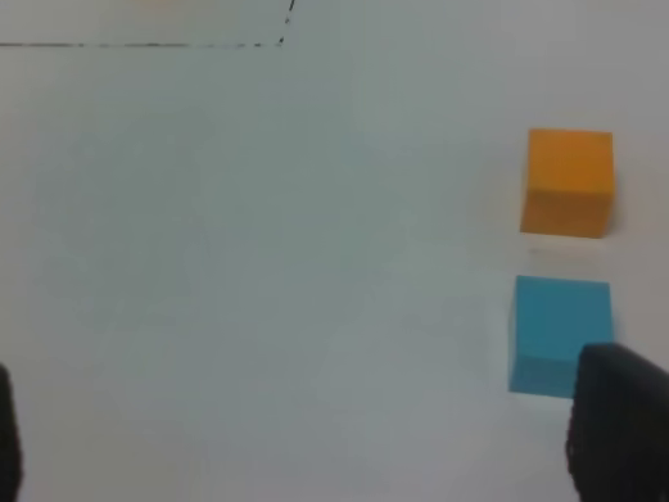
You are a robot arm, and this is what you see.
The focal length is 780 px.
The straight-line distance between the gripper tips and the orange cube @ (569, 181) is 28.9 cm.
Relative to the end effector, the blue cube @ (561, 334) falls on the right.
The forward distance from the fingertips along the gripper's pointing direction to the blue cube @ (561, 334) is 17.8 cm.
